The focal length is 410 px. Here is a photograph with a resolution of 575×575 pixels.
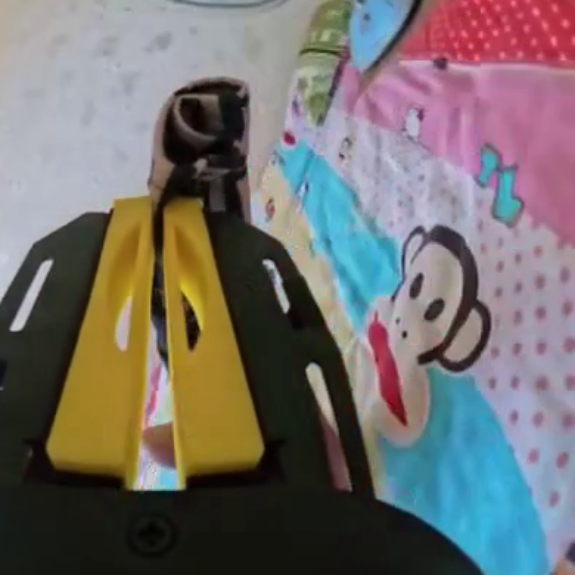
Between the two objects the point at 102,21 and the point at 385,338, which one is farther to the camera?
the point at 102,21

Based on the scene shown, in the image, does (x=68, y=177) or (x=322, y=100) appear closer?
(x=322, y=100)

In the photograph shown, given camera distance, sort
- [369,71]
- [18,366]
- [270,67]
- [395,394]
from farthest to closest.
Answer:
1. [270,67]
2. [369,71]
3. [395,394]
4. [18,366]

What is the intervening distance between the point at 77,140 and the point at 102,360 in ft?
3.973

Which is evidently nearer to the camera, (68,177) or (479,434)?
(479,434)

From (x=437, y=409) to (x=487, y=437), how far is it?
0.055 metres

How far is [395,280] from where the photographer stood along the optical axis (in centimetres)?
43.1

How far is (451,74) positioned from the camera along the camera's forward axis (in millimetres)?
415

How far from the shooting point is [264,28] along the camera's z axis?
96.9 cm

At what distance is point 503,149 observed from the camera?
12.47 inches

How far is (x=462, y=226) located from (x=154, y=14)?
3.257 ft

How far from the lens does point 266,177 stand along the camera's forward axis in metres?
1.115

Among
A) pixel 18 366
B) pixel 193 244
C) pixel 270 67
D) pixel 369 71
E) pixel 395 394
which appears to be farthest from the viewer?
pixel 270 67

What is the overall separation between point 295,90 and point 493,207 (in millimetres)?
720

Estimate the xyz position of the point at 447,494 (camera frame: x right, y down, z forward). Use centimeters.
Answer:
(11.3, 13.6, 26.0)

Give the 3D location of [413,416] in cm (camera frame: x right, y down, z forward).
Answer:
(10.2, 10.0, 32.4)

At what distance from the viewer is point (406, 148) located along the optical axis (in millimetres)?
484

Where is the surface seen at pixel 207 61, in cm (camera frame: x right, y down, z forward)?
(-18.9, -60.4, 99.2)

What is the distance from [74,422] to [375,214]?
0.490 m

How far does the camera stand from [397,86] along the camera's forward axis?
1.796 ft

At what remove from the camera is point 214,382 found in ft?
0.242

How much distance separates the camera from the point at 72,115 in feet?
3.300

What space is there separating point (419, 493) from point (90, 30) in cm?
120.8
